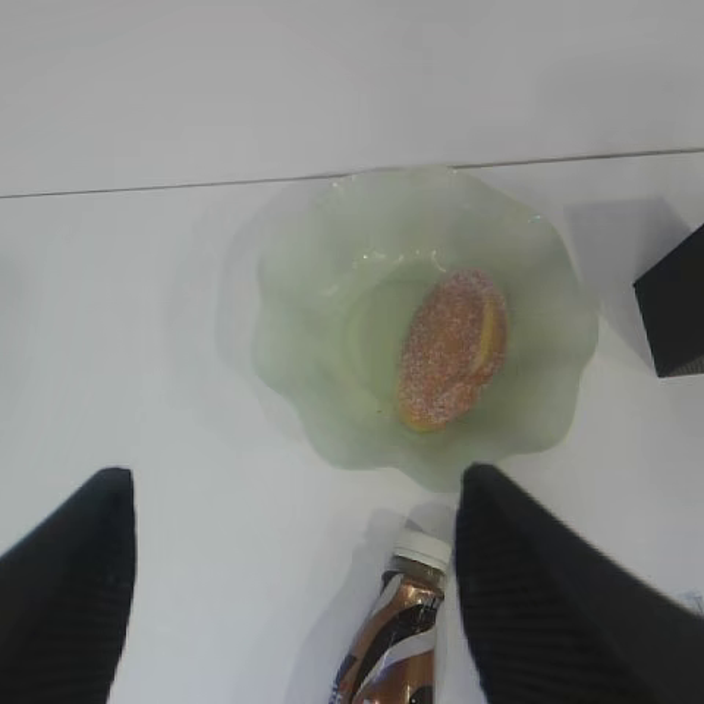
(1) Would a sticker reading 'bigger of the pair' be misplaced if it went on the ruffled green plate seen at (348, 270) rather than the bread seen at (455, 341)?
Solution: no
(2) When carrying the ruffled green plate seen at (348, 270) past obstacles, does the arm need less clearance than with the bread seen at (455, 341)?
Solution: no
